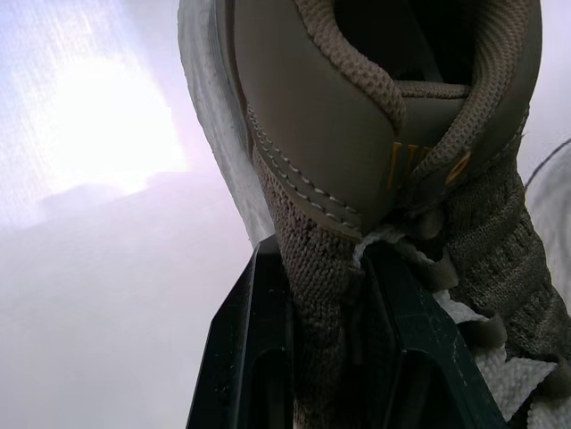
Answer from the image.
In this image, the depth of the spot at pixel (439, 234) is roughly 0.082 m.
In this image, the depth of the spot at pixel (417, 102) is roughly 0.061 m.
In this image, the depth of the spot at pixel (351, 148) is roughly 0.058 m.
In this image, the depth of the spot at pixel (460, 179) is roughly 0.069 m.
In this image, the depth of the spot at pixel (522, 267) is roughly 0.092 m.
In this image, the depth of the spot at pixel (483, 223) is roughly 0.085 m.
